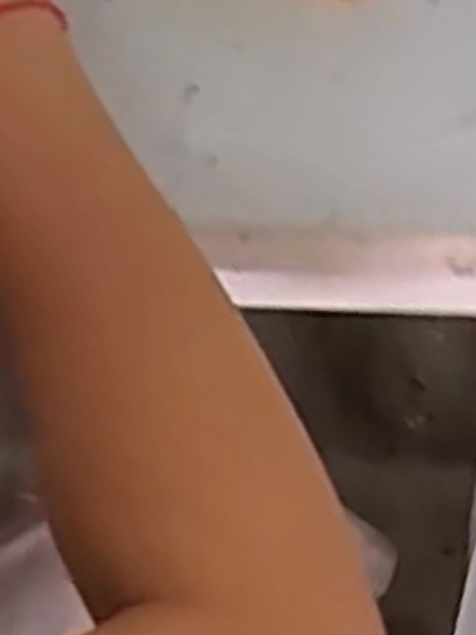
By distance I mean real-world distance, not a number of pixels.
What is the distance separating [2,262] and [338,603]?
0.431 ft

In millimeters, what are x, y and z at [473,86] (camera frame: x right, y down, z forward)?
(88, -87, 444)

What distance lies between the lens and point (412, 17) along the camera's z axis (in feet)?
1.505

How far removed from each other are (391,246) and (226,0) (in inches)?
5.48

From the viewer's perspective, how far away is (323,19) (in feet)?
1.535

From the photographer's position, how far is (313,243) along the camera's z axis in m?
0.405

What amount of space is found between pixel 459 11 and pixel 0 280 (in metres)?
0.215

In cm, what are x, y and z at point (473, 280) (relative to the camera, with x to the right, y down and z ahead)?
(8.1, -1.3, 41.4)

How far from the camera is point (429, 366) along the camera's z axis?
3.497 ft

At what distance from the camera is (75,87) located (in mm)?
360

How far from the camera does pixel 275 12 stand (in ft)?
1.556

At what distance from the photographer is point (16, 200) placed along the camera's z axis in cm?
33.1

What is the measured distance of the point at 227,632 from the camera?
27.3 cm

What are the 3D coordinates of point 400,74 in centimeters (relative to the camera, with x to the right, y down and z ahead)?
(6.2, -9.3, 45.5)

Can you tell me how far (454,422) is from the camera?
107.6 cm
